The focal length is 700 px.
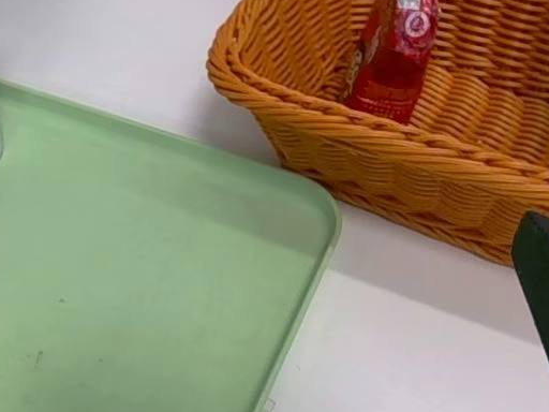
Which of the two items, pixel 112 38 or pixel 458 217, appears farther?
pixel 112 38

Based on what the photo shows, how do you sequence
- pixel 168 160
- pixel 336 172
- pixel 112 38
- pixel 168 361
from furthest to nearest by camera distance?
pixel 112 38
pixel 168 160
pixel 336 172
pixel 168 361

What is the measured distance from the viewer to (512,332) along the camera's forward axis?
1.193ft

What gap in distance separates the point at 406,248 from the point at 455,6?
0.523 feet

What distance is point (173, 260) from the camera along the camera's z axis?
370mm

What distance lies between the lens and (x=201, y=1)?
529 millimetres

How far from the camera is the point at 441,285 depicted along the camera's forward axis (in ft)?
1.24

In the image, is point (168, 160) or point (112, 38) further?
point (112, 38)

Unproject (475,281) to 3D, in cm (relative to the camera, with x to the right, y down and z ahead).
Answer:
(10.5, 4.1, 38.3)

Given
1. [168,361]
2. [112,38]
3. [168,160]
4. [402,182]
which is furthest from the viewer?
[112,38]

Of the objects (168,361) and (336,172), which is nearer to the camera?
(168,361)

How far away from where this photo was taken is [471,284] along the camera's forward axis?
0.38m

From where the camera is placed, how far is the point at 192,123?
0.44 m

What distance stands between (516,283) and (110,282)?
0.702 feet

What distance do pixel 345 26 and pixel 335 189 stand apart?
0.13 m

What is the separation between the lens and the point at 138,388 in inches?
12.49

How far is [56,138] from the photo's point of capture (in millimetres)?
425

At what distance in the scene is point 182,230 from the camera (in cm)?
38.3

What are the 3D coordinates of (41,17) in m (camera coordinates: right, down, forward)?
(-0.172, -0.138, 0.508)

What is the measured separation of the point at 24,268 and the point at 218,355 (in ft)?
0.38

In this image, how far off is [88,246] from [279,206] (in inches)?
4.27

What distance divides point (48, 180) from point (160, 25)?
0.16 meters

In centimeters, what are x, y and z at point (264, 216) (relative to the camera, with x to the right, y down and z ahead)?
(-0.7, 0.6, 39.3)
